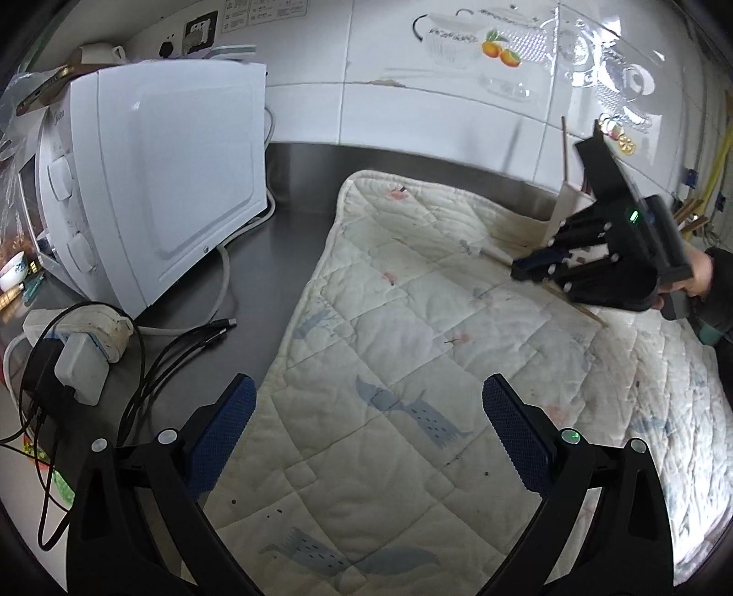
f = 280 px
### Depth check: which is nearer the camera, the quilted mat located at x=390, y=330 or the spot at pixel x=477, y=187? Answer in JSON.
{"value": "quilted mat located at x=390, y=330"}

### Depth check: which is nearer the camera, the spot at pixel x=550, y=331 or the spot at pixel x=451, y=79? Answer in JSON.
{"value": "spot at pixel x=550, y=331"}

### Depth check: which is nearer the camera, the spot at pixel x=474, y=352 or the spot at pixel x=570, y=116? Answer in JSON.
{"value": "spot at pixel x=474, y=352"}

### Depth check: which is nearer the camera, the spot at pixel x=174, y=121 or the spot at pixel x=574, y=341? Answer in JSON.
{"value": "spot at pixel x=174, y=121"}

